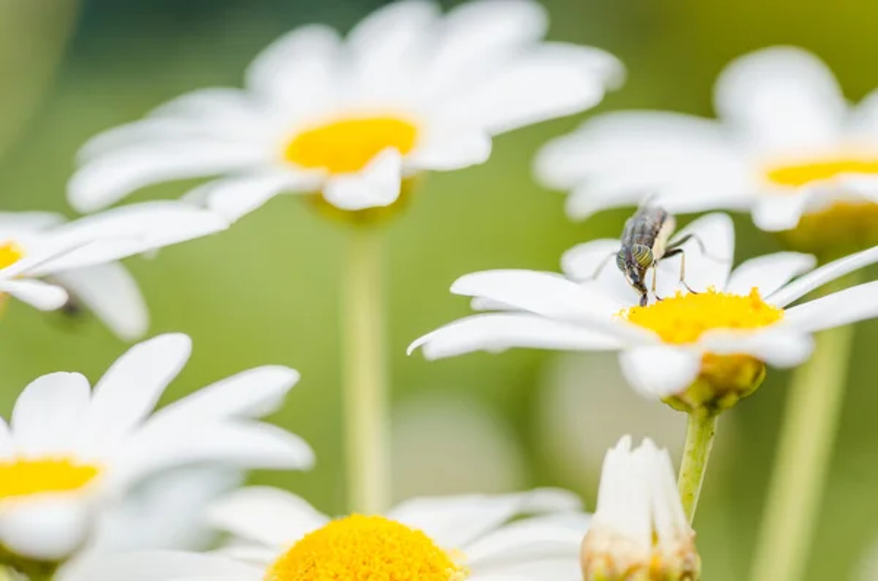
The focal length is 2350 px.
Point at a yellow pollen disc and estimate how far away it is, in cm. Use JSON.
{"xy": [703, 315], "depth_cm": 17.2}
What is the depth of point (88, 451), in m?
0.165
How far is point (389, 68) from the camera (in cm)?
26.5
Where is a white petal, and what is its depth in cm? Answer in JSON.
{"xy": [509, 335], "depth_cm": 16.3}
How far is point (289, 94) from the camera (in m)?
0.263
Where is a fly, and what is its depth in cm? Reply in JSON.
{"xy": [648, 249], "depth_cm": 19.1}
